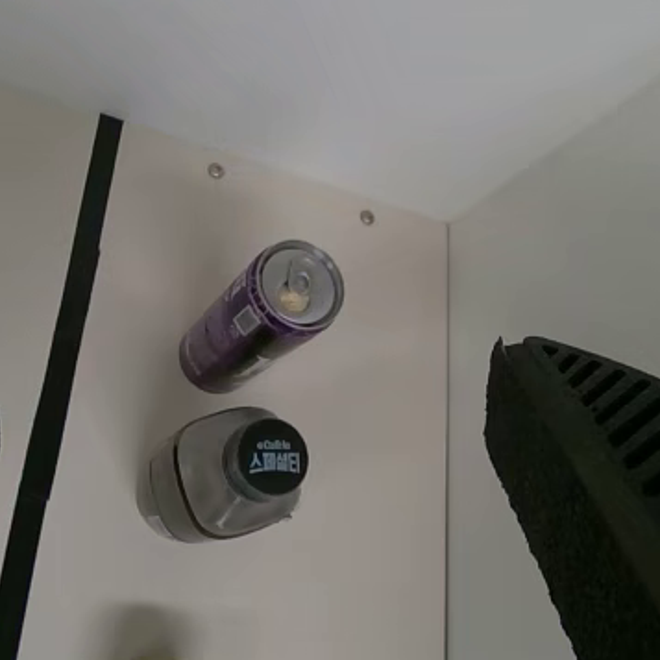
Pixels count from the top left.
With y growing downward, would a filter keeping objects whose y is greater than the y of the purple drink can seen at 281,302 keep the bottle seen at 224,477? Yes
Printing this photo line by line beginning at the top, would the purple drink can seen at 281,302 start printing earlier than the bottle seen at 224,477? Yes
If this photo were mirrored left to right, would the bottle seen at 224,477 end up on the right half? Yes
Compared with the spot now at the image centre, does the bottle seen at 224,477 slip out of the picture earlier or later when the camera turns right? Earlier
